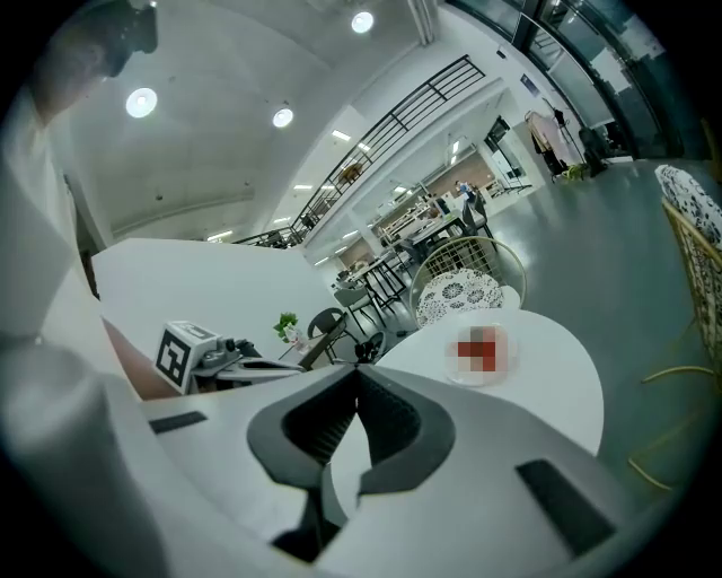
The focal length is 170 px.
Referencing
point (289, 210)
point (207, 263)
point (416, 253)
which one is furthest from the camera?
point (289, 210)

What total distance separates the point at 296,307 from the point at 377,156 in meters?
4.312

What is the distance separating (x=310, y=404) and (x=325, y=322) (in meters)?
2.400

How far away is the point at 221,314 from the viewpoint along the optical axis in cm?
210.9

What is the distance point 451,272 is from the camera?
845 millimetres

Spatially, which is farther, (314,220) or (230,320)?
(314,220)

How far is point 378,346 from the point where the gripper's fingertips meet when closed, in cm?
176.3

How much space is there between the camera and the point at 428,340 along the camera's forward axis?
43.9cm

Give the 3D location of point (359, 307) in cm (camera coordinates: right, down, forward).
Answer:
(-1.2, 32.7, 241.1)

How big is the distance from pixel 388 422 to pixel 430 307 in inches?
33.51

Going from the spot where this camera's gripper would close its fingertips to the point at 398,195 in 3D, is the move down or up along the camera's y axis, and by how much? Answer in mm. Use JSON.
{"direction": "up", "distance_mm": 2600}

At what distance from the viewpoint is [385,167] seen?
3826 millimetres

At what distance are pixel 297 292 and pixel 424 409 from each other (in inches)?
145.28

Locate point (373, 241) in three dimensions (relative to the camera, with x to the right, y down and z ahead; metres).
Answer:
(0.400, -1.262, 4.824)

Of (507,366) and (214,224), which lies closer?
(507,366)

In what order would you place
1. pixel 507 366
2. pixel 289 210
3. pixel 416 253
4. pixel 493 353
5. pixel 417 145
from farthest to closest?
pixel 289 210
pixel 417 145
pixel 416 253
pixel 493 353
pixel 507 366

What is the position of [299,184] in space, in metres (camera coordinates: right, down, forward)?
(-2.025, -3.349, 5.057)

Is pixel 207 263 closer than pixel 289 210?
Yes

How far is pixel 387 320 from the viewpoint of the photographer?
2509 millimetres

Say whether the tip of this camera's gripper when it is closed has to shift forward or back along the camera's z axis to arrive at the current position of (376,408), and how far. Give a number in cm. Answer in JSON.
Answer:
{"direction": "back", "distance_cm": 2.9}

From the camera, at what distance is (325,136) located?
3843mm

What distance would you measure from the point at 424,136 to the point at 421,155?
0.609m

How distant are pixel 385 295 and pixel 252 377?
318.9 centimetres

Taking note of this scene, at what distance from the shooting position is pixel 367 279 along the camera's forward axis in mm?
3009

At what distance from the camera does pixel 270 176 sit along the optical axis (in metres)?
4.533

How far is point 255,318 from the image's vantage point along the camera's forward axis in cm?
245.9

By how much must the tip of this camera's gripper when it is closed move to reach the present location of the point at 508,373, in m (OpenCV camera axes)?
(0.253, 0.094, 0.105)
